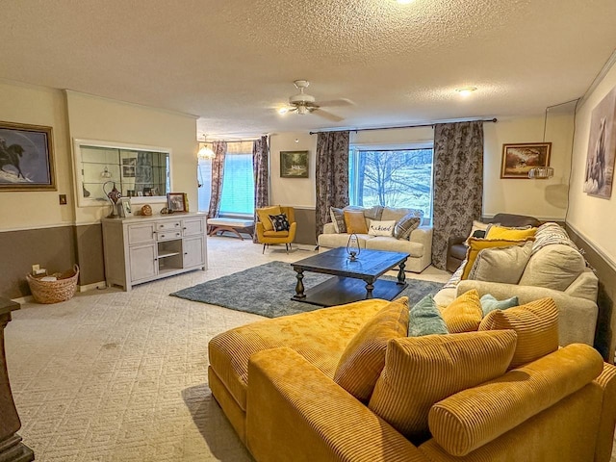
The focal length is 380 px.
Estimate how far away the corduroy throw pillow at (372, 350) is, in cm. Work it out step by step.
Edges: (406, 297), (349, 393)
Physical size: about 41.0 cm
Size in pixels = sqrt((406 - 349)^2 + (393 - 297)^2) = 112 px
Depth = focal length * physical size / size in pixels = 380 * 41.0 / 112 = 139.1 cm
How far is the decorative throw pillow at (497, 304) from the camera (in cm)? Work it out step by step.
Edges: (481, 309), (517, 297)
Physical size: about 18.8 cm
Size in pixels = sqrt((517 - 481)^2 + (309 - 297)^2) = 38 px
Depth = focal length * physical size / size in pixels = 380 * 18.8 / 38 = 188.0 cm
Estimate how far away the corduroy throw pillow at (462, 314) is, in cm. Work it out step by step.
Edges: (470, 290), (470, 331)
Physical size: about 18.1 cm
Size in pixels = 331 - 290 = 41 px
Depth = focal length * physical size / size in pixels = 380 * 18.1 / 41 = 167.8 cm
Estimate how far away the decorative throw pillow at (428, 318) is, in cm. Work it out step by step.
Edges: (428, 294), (428, 335)
Physical size: about 17.0 cm
Size in pixels = 335 - 294 = 41 px
Depth = focal length * physical size / size in pixels = 380 * 17.0 / 41 = 157.6 cm
